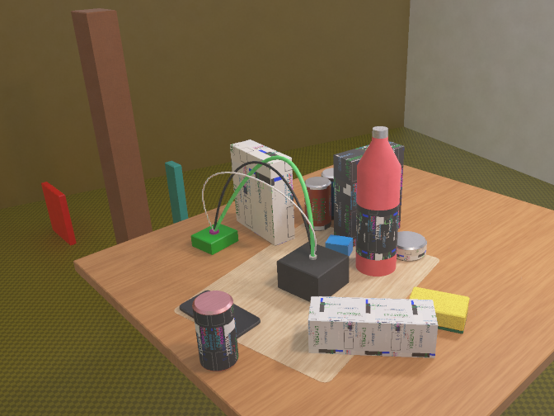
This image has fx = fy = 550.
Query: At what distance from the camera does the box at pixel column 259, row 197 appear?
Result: 50.7 inches.
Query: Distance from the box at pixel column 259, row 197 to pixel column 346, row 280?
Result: 11.9 inches.
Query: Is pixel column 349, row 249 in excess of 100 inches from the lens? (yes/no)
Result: No.
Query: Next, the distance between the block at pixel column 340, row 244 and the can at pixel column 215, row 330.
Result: 16.8 inches.
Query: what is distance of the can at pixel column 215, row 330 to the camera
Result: 34.5 inches.
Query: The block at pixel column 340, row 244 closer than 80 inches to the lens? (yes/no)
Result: Yes.
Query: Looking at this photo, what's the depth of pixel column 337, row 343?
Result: 36.5 inches.
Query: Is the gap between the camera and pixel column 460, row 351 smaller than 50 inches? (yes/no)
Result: Yes.
